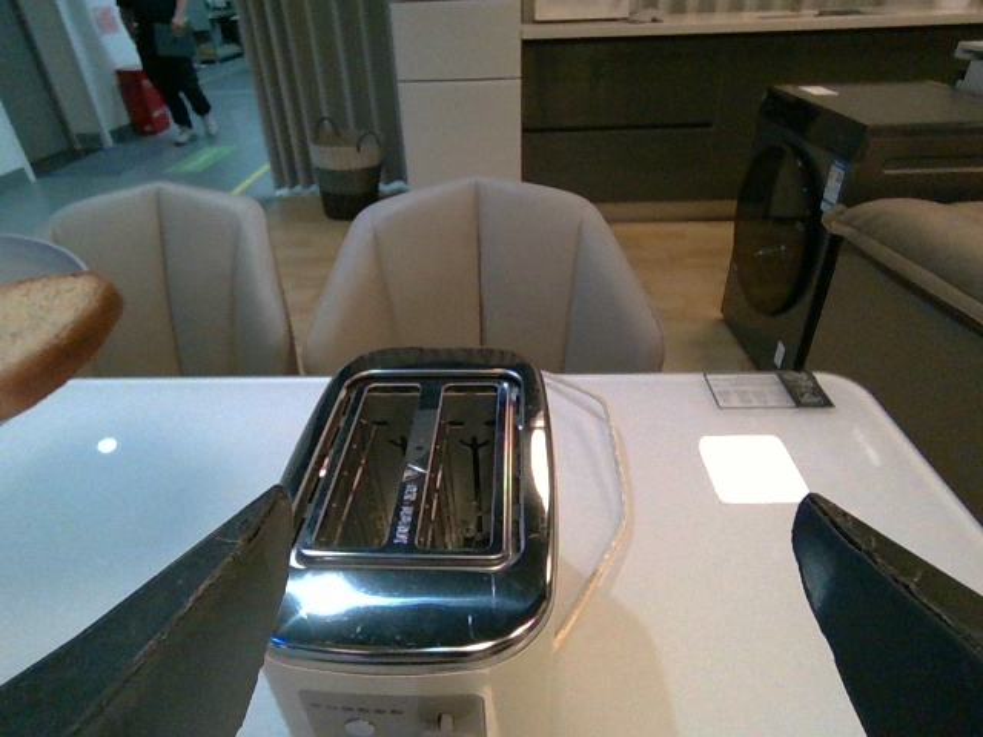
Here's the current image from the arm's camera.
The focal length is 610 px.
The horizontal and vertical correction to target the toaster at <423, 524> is 4.5 cm left and 16.2 cm down.
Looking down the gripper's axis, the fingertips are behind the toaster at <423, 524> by 16.7 cm.
